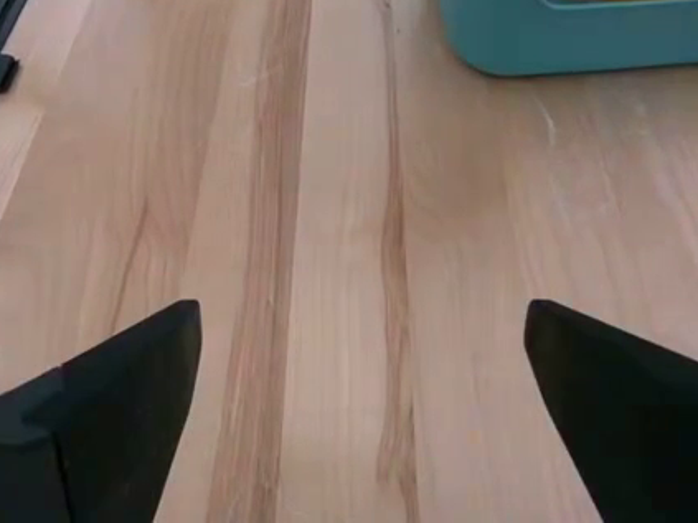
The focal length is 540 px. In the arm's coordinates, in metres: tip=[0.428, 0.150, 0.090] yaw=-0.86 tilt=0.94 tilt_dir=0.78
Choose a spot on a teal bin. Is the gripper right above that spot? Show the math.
Teal bin: pixel (518, 35)
Spot straight below the gripper: (369, 427)
Gap right in the image ≈ 0.077 m
Gap up in the image ≈ 0.160 m
Image right, in the arm's axes = (cos(yaw), sin(yaw)) = (cos(-0.86), sin(-0.86)) = (0.652, -0.758)
Image up, in the arm's axes = (-sin(yaw), cos(yaw)) = (0.758, 0.652)
Move = gap right * image right + gap up * image up = 0.077 * (0.652, -0.758) + 0.160 * (0.758, 0.652) = (0.171, 0.046) m
New position = tip + move = (0.428, 0.150) + (0.171, 0.046) = (0.599, 0.196) m
Length of the move = sqrt(0.171^2 + 0.046^2) = 0.177 m
Lined up (within 0.02 m)? 0.177 >= 0.02, so no
